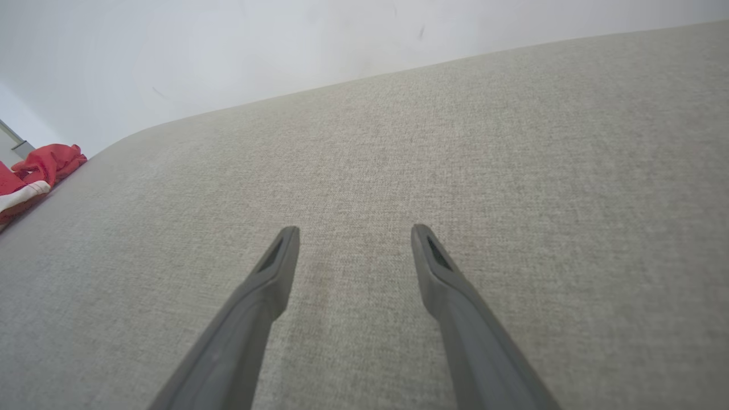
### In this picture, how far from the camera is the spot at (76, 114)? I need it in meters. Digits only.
0.731

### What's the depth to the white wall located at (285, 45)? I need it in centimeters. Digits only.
47.1

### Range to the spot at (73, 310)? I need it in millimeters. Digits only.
153

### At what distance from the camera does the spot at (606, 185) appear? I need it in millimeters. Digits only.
107

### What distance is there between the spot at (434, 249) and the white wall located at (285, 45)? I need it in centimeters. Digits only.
51.8

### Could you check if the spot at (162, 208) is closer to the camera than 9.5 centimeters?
no

